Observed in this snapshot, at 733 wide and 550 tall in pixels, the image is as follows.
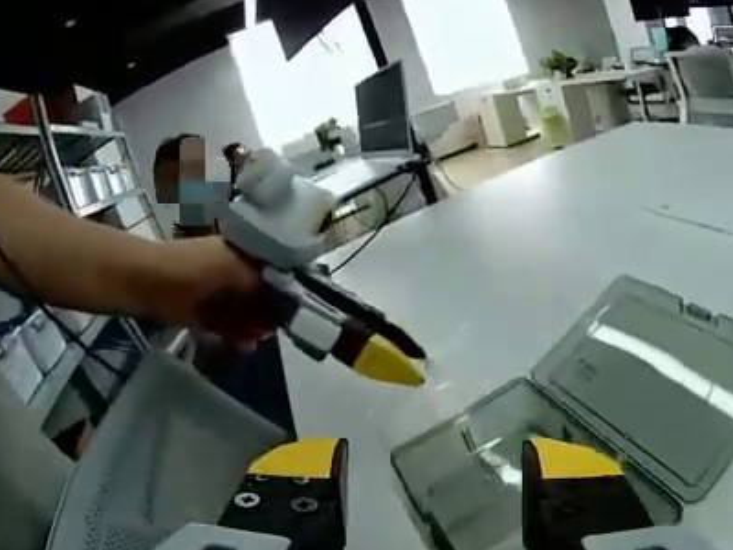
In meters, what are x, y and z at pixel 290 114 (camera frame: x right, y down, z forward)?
(-0.869, -1.728, 3.912)

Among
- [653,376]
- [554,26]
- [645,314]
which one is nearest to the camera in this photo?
[653,376]

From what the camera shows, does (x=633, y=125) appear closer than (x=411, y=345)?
No

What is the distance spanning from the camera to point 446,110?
2343mm

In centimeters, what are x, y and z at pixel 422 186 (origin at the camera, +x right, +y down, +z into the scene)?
(15.9, -25.7, 108.9)

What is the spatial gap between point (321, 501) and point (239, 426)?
30.7 cm

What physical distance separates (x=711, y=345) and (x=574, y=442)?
0.117 m

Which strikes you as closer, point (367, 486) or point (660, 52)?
point (367, 486)

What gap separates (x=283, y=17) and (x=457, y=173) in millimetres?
3159

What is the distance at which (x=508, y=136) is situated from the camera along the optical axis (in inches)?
162.69

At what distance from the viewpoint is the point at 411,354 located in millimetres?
309

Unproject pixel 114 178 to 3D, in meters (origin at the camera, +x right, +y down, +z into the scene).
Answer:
(-1.927, -0.697, 2.401)

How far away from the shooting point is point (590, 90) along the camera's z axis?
3.285 metres

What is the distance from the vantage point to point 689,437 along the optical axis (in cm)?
15.3

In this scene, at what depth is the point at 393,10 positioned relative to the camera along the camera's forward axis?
153.70 inches

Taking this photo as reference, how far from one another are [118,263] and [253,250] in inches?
4.57

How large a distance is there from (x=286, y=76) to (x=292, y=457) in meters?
4.401

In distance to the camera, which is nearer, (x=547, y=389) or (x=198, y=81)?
(x=547, y=389)

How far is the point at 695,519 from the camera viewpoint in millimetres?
135

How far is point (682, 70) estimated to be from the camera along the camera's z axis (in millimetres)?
1369

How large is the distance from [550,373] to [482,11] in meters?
5.355

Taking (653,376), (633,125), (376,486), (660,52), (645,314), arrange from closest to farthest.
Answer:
(653,376)
(645,314)
(376,486)
(633,125)
(660,52)

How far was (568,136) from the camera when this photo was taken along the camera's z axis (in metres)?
3.466
